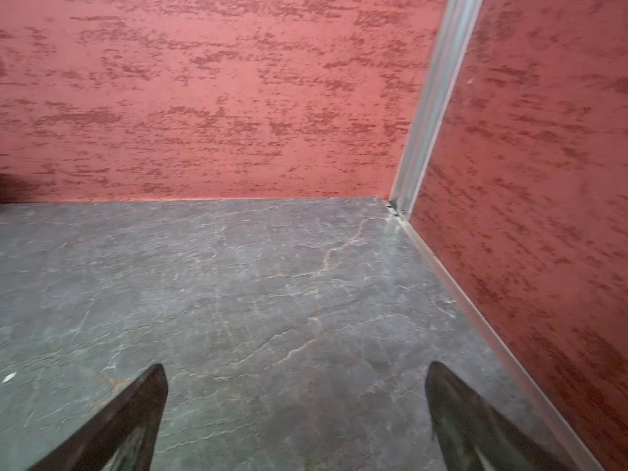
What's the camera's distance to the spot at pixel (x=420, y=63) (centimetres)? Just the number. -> 42.8
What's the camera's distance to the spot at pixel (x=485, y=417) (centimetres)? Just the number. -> 7.4
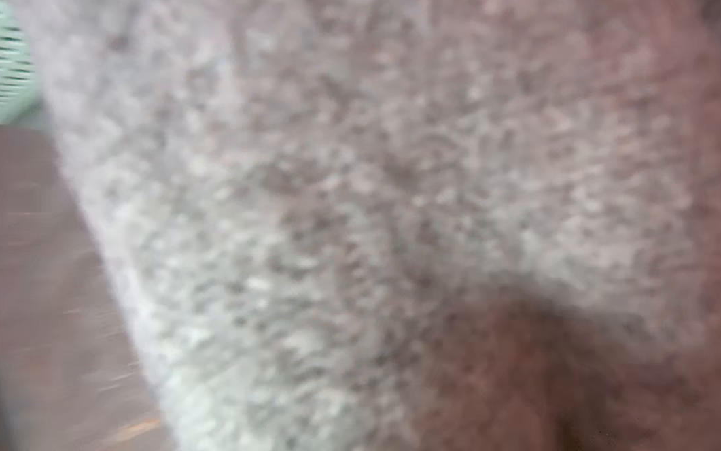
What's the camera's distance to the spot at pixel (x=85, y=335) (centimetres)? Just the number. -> 36.0
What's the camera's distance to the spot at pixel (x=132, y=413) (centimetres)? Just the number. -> 31.0
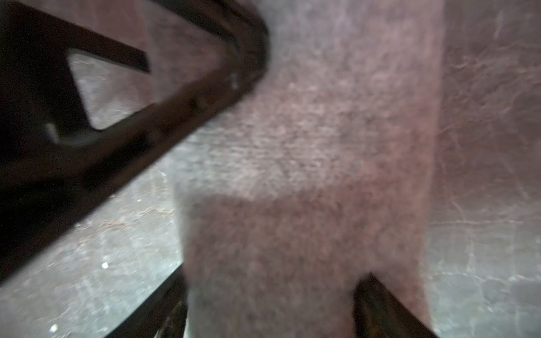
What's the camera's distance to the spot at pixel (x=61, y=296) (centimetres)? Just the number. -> 18.4
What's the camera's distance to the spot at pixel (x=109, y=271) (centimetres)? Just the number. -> 16.8
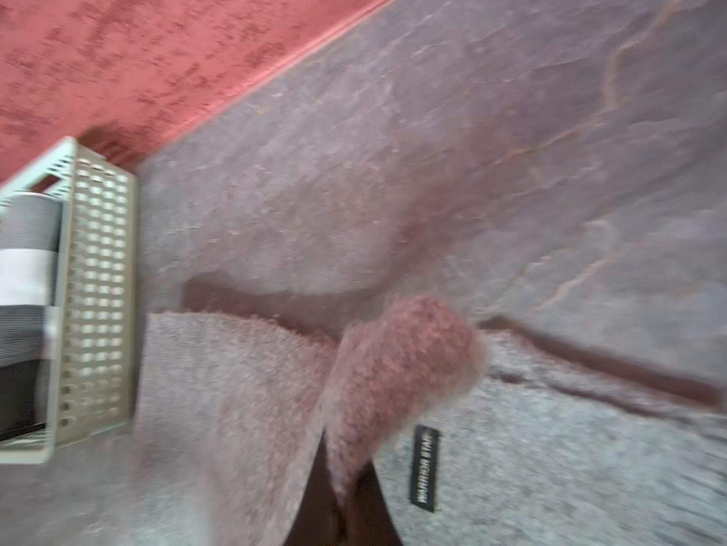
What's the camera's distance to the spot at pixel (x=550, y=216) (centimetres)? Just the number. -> 22.6
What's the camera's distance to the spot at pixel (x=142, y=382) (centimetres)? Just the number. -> 33.8
